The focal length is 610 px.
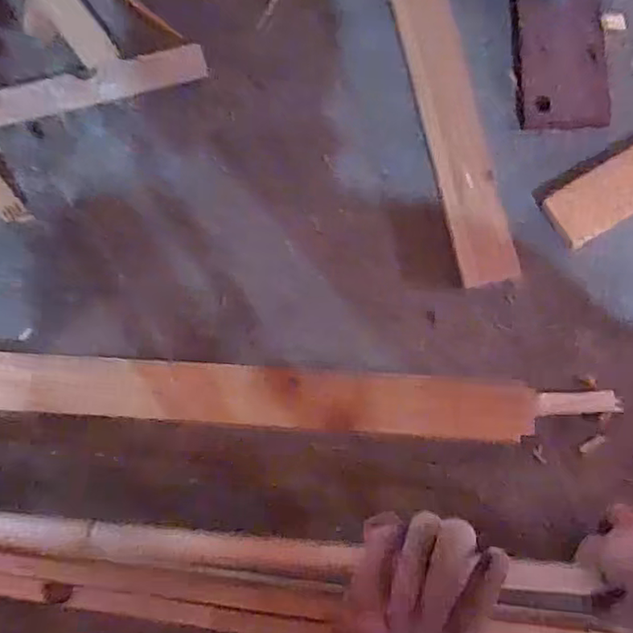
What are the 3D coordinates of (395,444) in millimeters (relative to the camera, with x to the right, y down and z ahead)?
(64, 103, 474)

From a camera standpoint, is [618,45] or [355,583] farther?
[618,45]

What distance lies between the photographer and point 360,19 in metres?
0.59

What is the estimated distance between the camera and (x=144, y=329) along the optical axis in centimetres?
55.7

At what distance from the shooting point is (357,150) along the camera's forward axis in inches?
22.01

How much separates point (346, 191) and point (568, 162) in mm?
194

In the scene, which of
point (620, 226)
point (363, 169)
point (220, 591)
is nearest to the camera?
point (220, 591)

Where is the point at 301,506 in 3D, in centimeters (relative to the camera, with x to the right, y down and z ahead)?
(-1.1, 15.1, 47.1)

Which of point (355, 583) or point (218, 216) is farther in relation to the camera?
point (218, 216)

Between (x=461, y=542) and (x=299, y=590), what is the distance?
132 mm

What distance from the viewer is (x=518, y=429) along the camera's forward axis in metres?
0.46

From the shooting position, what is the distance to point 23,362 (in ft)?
1.79

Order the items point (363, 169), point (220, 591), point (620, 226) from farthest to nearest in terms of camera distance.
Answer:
point (363, 169) → point (620, 226) → point (220, 591)

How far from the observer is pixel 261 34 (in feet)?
1.98

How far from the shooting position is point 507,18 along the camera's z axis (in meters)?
0.56

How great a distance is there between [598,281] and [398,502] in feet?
0.83

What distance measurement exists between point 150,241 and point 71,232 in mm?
68

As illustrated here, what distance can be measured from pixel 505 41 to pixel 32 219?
44.7cm

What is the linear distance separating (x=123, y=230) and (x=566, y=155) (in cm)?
39.4

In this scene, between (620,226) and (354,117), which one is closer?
(620,226)

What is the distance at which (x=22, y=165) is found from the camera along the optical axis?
586 mm

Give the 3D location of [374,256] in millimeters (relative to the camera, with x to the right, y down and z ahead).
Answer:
(52, -51, 536)

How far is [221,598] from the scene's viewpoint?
1.459 ft
